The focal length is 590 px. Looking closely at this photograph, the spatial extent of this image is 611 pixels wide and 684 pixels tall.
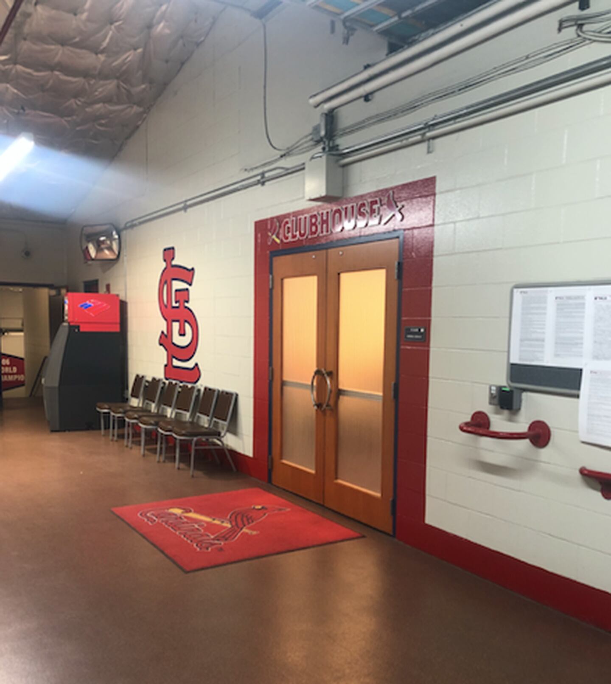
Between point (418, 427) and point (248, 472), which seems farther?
point (248, 472)

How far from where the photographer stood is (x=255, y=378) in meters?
5.55

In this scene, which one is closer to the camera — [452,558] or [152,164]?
[452,558]

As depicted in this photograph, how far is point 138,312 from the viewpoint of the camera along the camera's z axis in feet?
26.3

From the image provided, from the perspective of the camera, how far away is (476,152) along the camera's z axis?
344 cm

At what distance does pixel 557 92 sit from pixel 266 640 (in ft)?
9.97

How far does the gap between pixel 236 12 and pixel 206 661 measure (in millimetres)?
5507

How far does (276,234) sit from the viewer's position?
517 centimetres

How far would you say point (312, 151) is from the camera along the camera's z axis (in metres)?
4.75

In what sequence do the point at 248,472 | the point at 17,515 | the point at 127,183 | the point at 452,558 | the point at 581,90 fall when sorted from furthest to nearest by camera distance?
the point at 127,183
the point at 248,472
the point at 17,515
the point at 452,558
the point at 581,90

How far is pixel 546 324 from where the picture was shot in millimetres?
3049

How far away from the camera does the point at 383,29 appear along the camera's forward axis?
3592 mm

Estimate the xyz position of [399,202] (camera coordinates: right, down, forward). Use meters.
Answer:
(0.62, -0.93, 3.95)

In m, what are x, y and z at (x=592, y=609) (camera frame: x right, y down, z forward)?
(1.41, 1.31, 2.89)

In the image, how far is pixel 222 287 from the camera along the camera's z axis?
237 inches

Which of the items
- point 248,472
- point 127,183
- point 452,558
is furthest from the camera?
point 127,183

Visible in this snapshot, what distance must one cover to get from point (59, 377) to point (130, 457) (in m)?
2.06

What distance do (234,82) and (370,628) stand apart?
4.97 meters

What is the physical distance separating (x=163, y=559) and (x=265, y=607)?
890 mm

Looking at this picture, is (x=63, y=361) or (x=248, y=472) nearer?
(x=248, y=472)

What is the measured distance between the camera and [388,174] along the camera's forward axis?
4043mm

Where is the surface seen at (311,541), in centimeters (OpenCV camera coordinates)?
(4, 134, 396)

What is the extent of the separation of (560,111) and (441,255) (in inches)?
40.2
